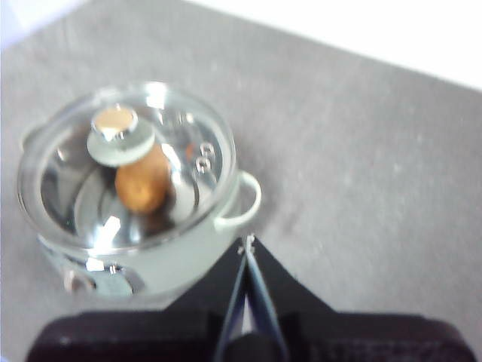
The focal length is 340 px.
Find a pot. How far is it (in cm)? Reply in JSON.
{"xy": [108, 249], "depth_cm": 32.4}
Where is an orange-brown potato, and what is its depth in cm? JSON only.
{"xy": [143, 181], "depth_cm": 41.0}
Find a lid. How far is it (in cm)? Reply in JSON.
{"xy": [173, 157], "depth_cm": 49.1}
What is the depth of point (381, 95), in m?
0.66
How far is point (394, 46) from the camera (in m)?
0.70
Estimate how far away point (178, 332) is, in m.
0.05
